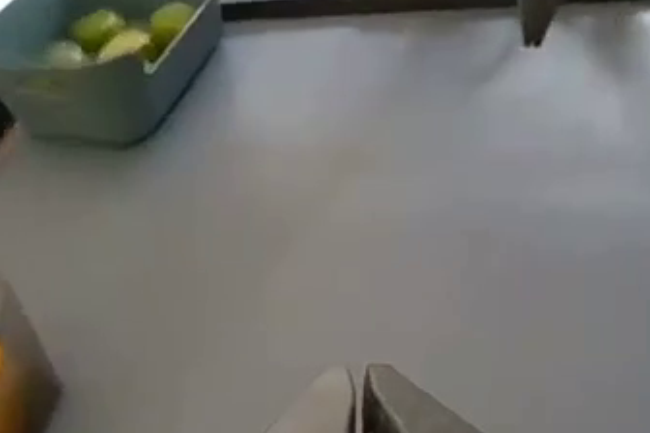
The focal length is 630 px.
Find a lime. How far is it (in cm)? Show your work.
Position in the image: (101, 24)
Edge pixels: (78, 43), (112, 12)
Size in the image = sqrt((112 - 78)**2 + (43 - 12)**2) = 46 px
Actual size ~ 4.1 cm
Depth = focal length * actual size / size in the image = 630 * 4.1 / 46 = 56.2 cm
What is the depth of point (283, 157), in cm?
44.6
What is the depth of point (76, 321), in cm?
37.3
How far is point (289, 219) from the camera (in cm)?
40.3
